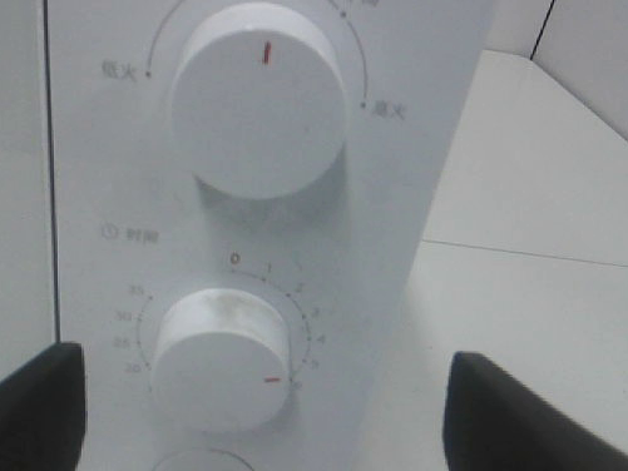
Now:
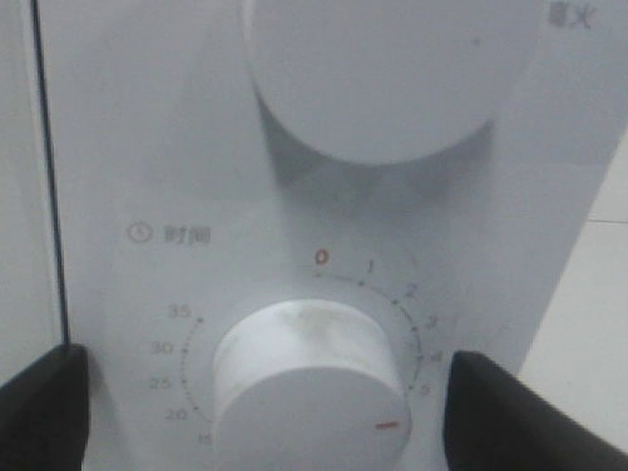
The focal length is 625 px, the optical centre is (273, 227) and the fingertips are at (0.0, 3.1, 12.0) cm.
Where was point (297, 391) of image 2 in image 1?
[208, 349]
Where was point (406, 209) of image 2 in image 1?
[292, 229]
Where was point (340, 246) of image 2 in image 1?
[247, 251]
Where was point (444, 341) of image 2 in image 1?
[325, 327]
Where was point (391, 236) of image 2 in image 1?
[283, 247]
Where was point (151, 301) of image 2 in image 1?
[116, 281]
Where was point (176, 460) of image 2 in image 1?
[131, 404]
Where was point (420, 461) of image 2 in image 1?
[314, 420]
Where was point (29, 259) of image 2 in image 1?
[34, 245]
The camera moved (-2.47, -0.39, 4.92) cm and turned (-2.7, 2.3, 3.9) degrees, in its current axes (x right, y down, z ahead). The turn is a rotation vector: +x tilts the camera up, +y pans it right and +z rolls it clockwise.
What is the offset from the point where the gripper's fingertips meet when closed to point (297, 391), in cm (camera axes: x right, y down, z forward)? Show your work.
Same point in image 1: (208, 349)
Lens distortion: small
Corrected for the turn = (208, 349) rotated by (2.7, -2.3, -3.9) degrees = (191, 324)
Parallax in x = 191 - 297 = -106 px
Pixels from centre = 191 - 273 = -82 px
Depth = (focal length * move right - pixels from centre * move ahead) / parallax = (625 * (-2.47) - (-82) * 4.92) / (-106) = (-1543.75 - (-403.44)) / (-106) = -1140.31 / (-106) = 10.8 cm
Right of the camera = (x - centre x) * depth / focal length = (297 - 273) * 10.8 / 625 = 0.4 cm
Down from the camera = (y - centre y) * depth / focal length = (391 - 227) * 10.8 / 625 = 2.8 cm
Offset = (right, down, depth) - fingertips = (0.4, 2.8, 10.8) - (0.0, 3.1, 12.0) = (0.4, -0.3, -1.2) cm
Would closing now pinch that exact spot? yes
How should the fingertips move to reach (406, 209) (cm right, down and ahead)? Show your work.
Same point in image 1: (292, 229)
Lens distortion: small
Corrected for the turn = (292, 229) rotated by (2.7, -2.3, -3.9) degrees = (266, 199)
Parallax in x = 266 - 406 = -140 px
Pixels from centre = 266 - 273 = -7 px
Depth = (focal length * move right - pixels from centre * move ahead) / parallax = (625 * (-2.47) - (-7) * 4.92) / (-140) = (-1543.75 - (-34.44)) / (-140) = -1509.31 / (-140) = 10.8 cm
Right of the camera = (x - centre x) * depth / focal length = (406 - 273) * 10.8 / 625 = 2.3 cm
Down from the camera = (y - centre y) * depth / focal length = (209 - 227) * 10.8 / 625 = -0.3 cm
Offset = (right, down, depth) - fingertips = (2.3, -0.3, 10.8) - (0.0, 3.1, 12.0) = (2.3, -3.4, -1.2) cm
Would closing now pinch that exact spot? no
